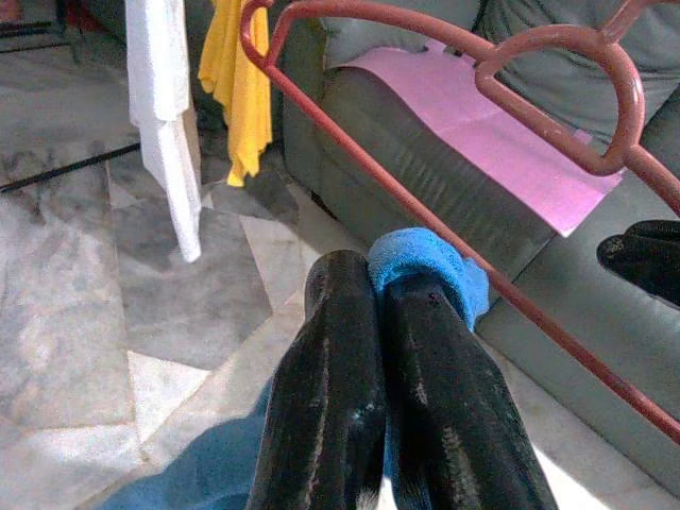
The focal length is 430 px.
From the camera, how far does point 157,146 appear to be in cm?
78.2

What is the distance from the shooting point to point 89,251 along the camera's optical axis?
95.9 cm

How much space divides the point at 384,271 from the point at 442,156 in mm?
749

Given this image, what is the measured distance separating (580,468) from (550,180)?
59.5 cm

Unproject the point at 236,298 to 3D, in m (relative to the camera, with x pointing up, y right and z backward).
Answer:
(-0.096, -0.238, -0.960)

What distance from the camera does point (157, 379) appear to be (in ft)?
2.650

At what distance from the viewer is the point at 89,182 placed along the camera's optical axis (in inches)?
43.35

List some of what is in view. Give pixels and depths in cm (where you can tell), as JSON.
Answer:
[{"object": "hanger", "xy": [446, 228]}, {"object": "cloth", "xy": [426, 265], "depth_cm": 8.3}]

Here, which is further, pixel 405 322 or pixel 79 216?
pixel 79 216

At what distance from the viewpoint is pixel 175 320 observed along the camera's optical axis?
893mm

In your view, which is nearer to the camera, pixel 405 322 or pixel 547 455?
pixel 405 322

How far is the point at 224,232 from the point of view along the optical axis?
1084 mm

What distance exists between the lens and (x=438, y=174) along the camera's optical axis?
2.667 ft

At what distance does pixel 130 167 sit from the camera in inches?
46.04

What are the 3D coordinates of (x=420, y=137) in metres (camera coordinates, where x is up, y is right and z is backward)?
(0.218, 0.142, -0.805)

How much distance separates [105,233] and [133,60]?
0.449 meters

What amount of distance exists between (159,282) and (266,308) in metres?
0.238

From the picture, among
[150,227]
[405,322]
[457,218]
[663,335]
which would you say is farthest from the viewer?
[150,227]
